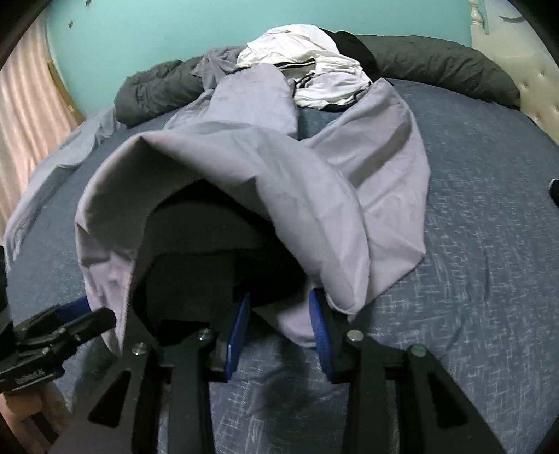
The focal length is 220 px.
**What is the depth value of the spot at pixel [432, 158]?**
Depth: 25.6 centimetres.

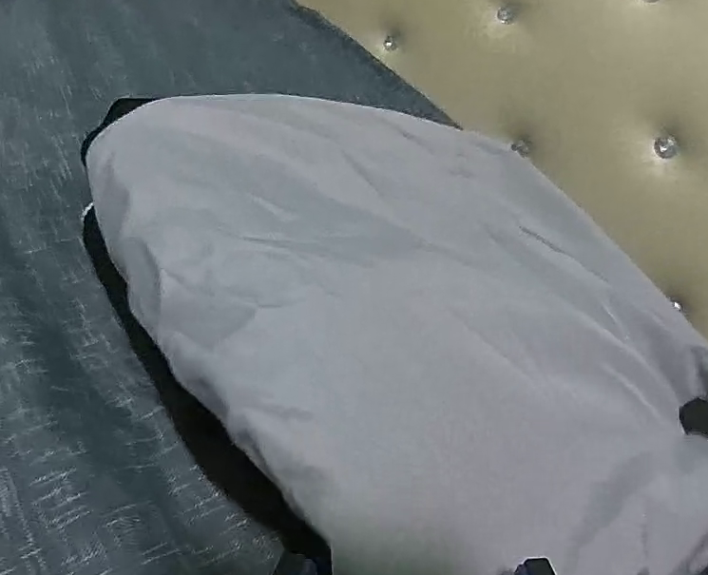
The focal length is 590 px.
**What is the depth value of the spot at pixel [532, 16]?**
Depth: 49.7 centimetres.

